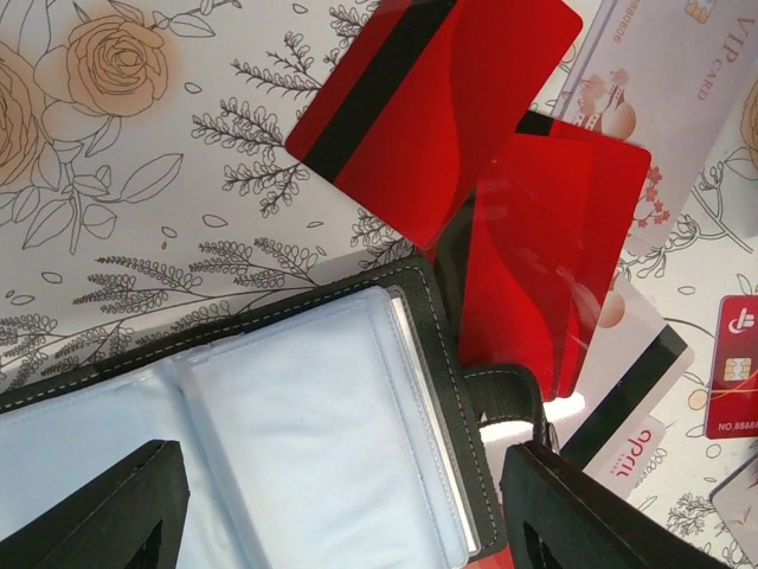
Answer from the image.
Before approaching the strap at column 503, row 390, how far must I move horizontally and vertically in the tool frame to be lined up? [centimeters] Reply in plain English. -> In the gripper's own frame, pointing the fingers straight at the strap at column 503, row 390 calls for a shift of 5.0 centimeters right and 2.8 centimeters down.
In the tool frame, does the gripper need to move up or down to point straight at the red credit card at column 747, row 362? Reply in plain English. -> In the gripper's own frame, pointing straight at the red credit card at column 747, row 362 requires the gripper to move down.
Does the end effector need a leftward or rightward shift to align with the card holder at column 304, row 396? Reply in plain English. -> Relative to my fingers, the card holder at column 304, row 396 is on my left.
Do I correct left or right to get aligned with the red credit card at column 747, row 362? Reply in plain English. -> Relative to my fingers, the red credit card at column 747, row 362 is on my right.
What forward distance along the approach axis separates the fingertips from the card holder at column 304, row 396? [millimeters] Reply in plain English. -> The forward offset of the card holder at column 304, row 396 from the gripper's fingertips along the gripper's axis is 47 millimeters.
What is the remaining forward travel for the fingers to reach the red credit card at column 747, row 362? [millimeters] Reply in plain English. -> Along the gripper's pointing direction, the red credit card at column 747, row 362 lies ahead of the fingertips by 88 millimeters.
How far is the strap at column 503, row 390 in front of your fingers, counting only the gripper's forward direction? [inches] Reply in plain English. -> The gripper's remaining advance to be level with the strap at column 503, row 390 is 2.4 inches.
